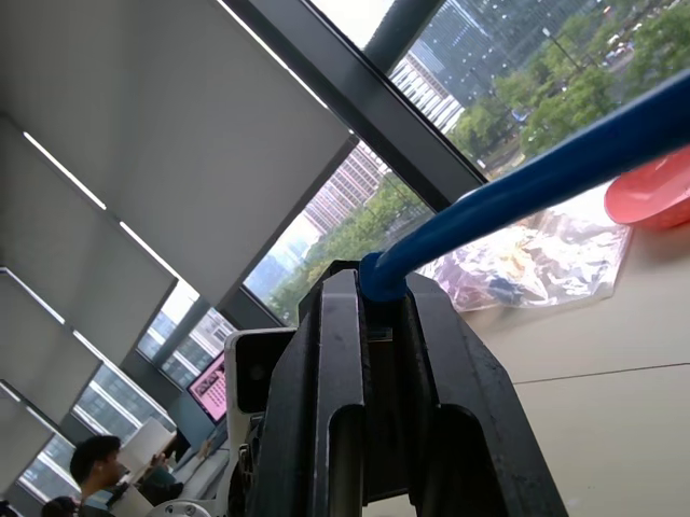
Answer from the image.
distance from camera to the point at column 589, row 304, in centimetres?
42.8

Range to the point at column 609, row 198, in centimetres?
45.9

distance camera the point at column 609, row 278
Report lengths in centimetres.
42.7

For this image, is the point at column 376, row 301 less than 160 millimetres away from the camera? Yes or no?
Yes

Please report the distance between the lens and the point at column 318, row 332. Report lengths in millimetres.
71

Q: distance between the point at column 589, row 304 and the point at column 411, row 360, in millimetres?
433

